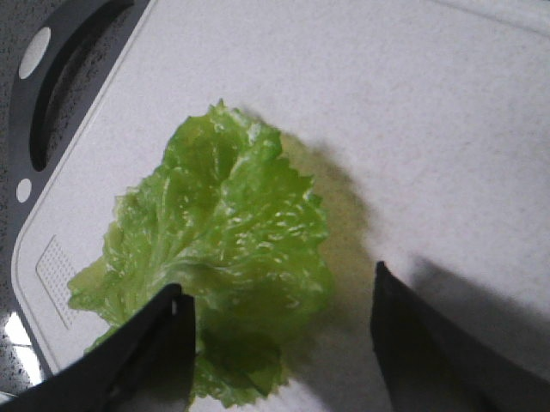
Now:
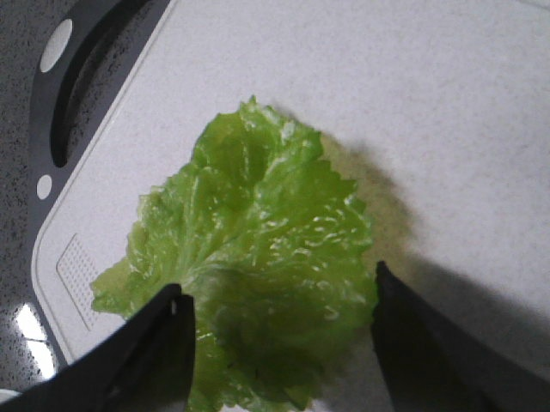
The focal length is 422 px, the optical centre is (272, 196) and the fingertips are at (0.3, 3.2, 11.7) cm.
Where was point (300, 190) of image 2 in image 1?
[261, 187]
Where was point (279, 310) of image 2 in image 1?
[243, 301]
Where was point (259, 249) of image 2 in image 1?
[226, 244]
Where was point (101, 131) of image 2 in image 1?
[79, 135]
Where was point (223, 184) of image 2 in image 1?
[193, 184]
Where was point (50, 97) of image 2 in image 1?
[29, 103]
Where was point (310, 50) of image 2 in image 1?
[275, 56]
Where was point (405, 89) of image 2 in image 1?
[361, 92]
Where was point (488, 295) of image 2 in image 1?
[438, 282]
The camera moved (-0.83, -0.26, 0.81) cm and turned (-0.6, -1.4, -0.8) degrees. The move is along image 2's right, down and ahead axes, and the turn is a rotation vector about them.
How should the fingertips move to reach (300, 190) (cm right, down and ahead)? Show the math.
Match in image 1: (261, 187)
Lens distortion: small
Without the rotation = (261, 187) rotated by (0.6, 1.4, 0.8) degrees = (271, 183)
Disparity in x = 271 − 300 = -29 px
Pixels from centre = 271 − 272 = -1 px
Depth = (focal length × move right − pixels from centre × move ahead) ÷ disparity = (422 × (-0.83) − (-1) × 0.81) ÷ (-29) = (-350.26 − (-0.81)) ÷ (-29) = -349.45 ÷ (-29) = 12.0 cm
Right of the camera = (x − centre x) × depth ÷ focal length = (300 − 272) × 12.0 ÷ 422 = 0.8 cm
Down from the camera = (y − centre y) × depth ÷ focal length = (190 − 196) × 12.0 ÷ 422 = -0.2 cm
Offset = (right, down, depth) − fingertips = (0.8, -0.2, 12.0) − (0.3, 3.2, 11.7) = (0.5, -3.4, 0.3) cm
Between the fingers? no
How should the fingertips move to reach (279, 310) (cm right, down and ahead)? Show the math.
Match in image 1: (243, 301)
Lens distortion: small
Without the rotation = (243, 301) rotated by (0.6, 1.4, 0.8) degrees = (252, 296)
Disparity in x = 252 − 279 = -27 px
Pixels from centre = 252 − 272 = -20 px
Depth = (focal length × move right − pixels from centre × move ahead) ÷ disparity = (422 × (-0.83) − (-20) × 0.81) ÷ (-27) = (-350.26 − (-16.2)) ÷ (-27) = -334.06 ÷ (-27) = 12.4 cm
Right of the camera = (x − centre x) × depth ÷ focal length = (279 − 272) × 12.4 ÷ 422 = 0.2 cm
Down from the camera = (y − centre y) × depth ÷ focal length = (310 − 196) × 12.4 ÷ 422 = 3.3 cm
Offset = (right, down, depth) − fingertips = (0.2, 3.3, 12.4) − (0.3, 3.2, 11.7) = (-0.1, 0.1, 0.7) cm
Between the fingers? maybe
